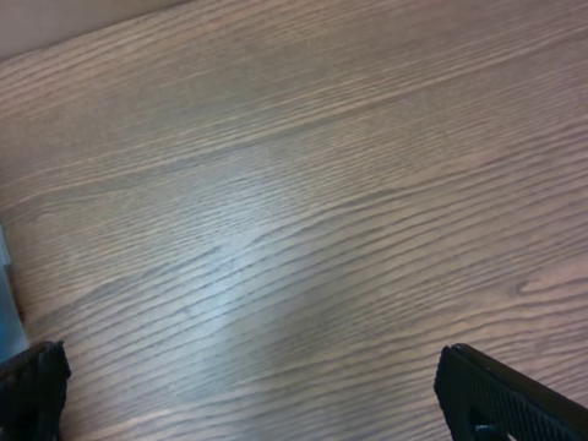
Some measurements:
**Question:** I'm wondering how far point (190,76) is from point (550,189). (Unit: mm)
**Answer:** 361mm

**Question:** Could you estimate how far point (424,116) is from the camera? (Unit: mm)
**Answer:** 400mm

**Question:** How far is point (424,116) from point (453,39)? (Unit: mm)
**Answer:** 91mm

**Question:** does point (190,76) sit further than 600mm away from the lens
**Answer:** no

**Question:** Is distance camera to point (453,39) smaller than 900mm?
**Answer:** yes

**Question:** What's the distance to point (550,189) from the camera position? (Unit: mm)
**Answer:** 397mm

**Question:** Estimate how far from the lens point (395,123) is. (Unit: mm)
**Answer:** 397mm

